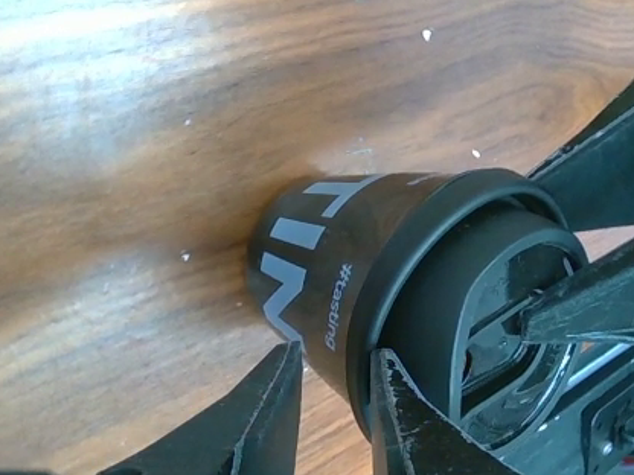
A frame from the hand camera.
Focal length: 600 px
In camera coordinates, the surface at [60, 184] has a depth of 7.4 inches.
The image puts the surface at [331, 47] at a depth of 9.0 inches.
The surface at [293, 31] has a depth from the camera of 8.6 inches.
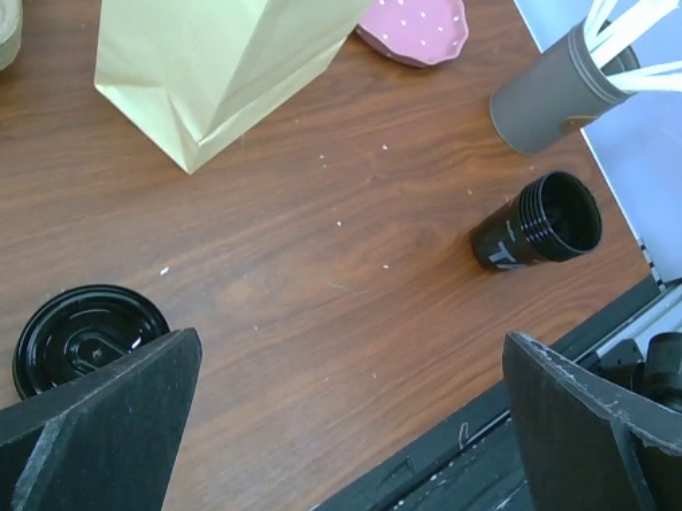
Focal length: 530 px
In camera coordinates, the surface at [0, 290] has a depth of 15.1 inches.
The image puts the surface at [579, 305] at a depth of 25.6 inches.
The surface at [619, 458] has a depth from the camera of 3.0 inches.
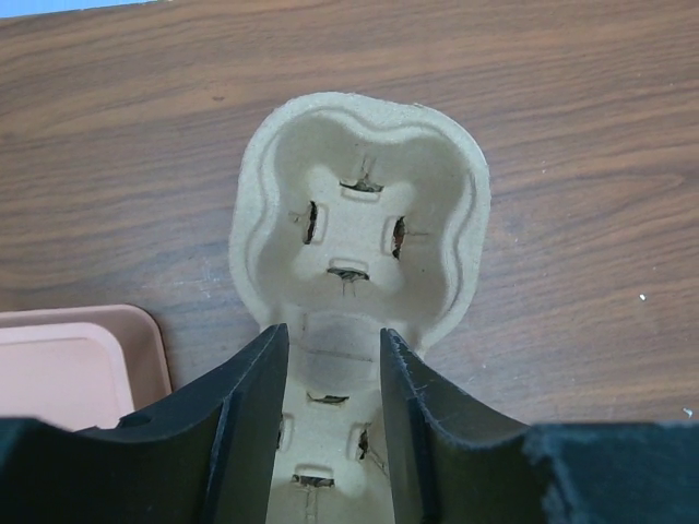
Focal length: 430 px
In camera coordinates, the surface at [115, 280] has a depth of 9.4 inches.
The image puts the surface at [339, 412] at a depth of 8.6 inches.
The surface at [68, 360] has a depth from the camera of 8.8 inches.
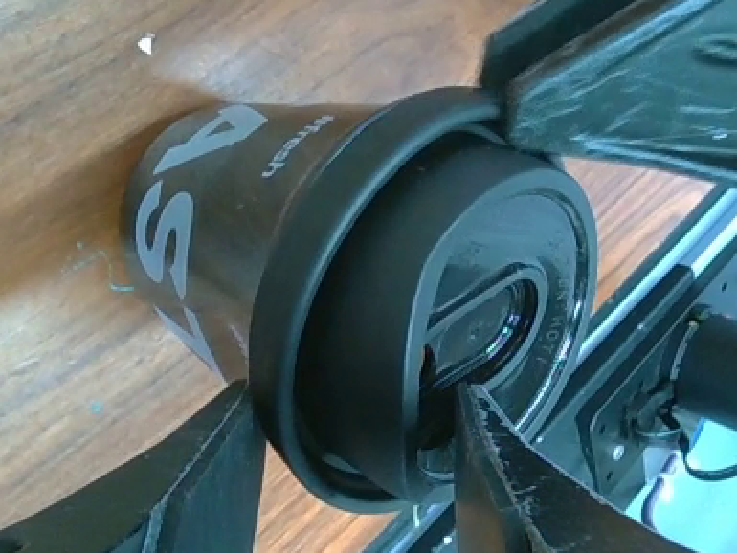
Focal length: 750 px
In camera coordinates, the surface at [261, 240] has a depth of 5.6 inches.
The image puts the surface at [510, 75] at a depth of 6.0 inches.
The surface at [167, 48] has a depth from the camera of 7.7 inches.
